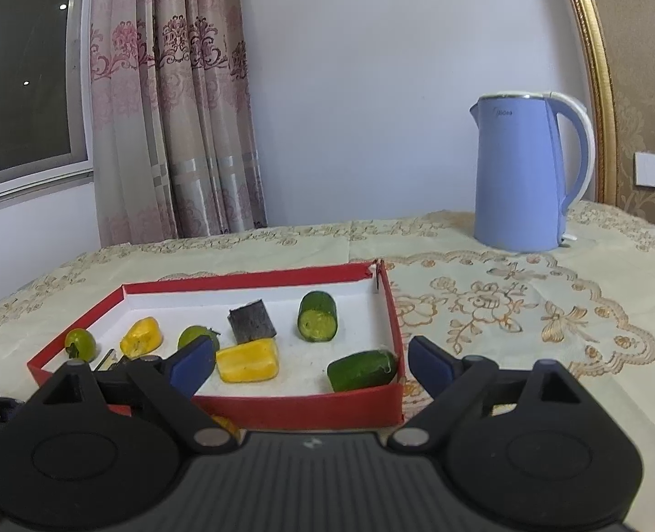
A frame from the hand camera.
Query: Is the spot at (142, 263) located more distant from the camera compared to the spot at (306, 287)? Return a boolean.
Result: True
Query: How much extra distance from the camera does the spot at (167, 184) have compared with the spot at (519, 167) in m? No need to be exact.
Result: 0.52 m.
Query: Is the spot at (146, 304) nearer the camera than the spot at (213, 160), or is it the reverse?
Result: The spot at (146, 304).
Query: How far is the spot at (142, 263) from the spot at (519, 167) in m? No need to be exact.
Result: 0.65 m.
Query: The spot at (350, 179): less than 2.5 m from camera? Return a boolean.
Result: True
